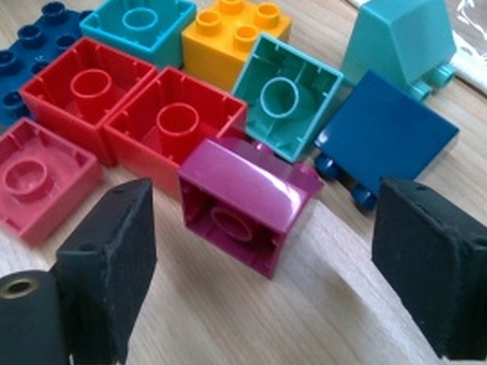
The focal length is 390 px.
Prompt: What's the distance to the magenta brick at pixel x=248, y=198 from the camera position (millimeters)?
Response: Somewhere near 95 mm.

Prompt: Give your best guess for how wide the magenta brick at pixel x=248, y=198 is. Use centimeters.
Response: My estimate is 3.2 cm.

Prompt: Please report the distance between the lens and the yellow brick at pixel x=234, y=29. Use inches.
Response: About 5.5 in from the camera.

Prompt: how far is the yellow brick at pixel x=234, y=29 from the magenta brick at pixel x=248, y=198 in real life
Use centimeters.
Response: About 7.3 cm apart.

